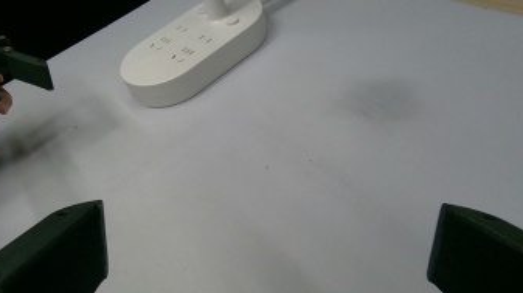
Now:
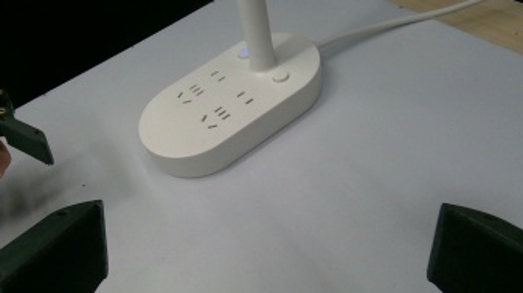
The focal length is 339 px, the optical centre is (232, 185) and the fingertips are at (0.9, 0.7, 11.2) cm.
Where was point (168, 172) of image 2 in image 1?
[147, 105]
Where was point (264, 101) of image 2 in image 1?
[221, 39]
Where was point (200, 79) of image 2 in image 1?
[168, 33]
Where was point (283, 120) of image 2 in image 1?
[238, 54]
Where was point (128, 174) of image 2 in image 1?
[113, 113]
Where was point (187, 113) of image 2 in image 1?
[159, 55]
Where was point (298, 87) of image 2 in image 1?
[247, 25]
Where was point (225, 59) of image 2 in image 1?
[188, 17]
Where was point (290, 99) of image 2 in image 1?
[242, 36]
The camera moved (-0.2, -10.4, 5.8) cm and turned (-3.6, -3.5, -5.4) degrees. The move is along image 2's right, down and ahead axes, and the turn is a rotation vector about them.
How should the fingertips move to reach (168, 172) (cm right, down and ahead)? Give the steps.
In image 1: (147, 105)
Lens distortion: small
With the camera's turn undone = (147, 105) rotated by (3.6, 3.5, 5.4) degrees = (176, 77)
Shift in y = 77 − 172 = -95 px
Pixels from centre = 77 − 185 = -108 px
Depth = (focal length × move down − pixels from centre × move ahead) / shift = (339 × (-10.4) − (-108) × 5.8) / (-95) = (-3525.6 − (-626.4)) / (-95) = -2899.2 / (-95) = 30.5 cm
Right of the camera = (x − centre x) × depth / focal length = (168 − 232) × 30.5 / 339 = -5.8 cm
Down from the camera = (y − centre y) × depth / focal length = (172 − 185) × 30.5 / 339 = -1.2 cm
Offset = (right, down, depth) − fingertips = (-5.8, -1.2, 30.5) − (0.9, 0.7, 11.2) = (-6.7, -1.9, 19.3) cm
Is that point where the fingertips would close? no
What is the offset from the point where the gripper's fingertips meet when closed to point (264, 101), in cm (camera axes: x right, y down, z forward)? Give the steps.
In image 1: (221, 39)
Lens distortion: small
With the camera's turn undone = (221, 39) rotated by (3.6, 3.5, 5.4) degrees = (257, 13)
Shift in y = 13 − 101 = -88 px
Pixels from centre = 13 − 185 = -172 px
Depth = (focal length × move down − pixels from centre × move ahead) / shift = (339 × (-10.4) − (-172) × 5.8) / (-88) = (-3525.6 − (-997.6)) / (-88) = -2528 / (-88) = 28.7 cm
Right of the camera = (x − centre x) × depth / focal length = (264 − 232) × 28.7 / 339 = 2.7 cm
Down from the camera = (y − centre y) × depth / focal length = (101 − 185) × 28.7 / 339 = -7.1 cm
Offset = (right, down, depth) − fingertips = (2.7, -7.1, 28.7) − (0.9, 0.7, 11.2) = (1.8, -7.8, 17.5) cm
Is that point where the fingertips would close? no
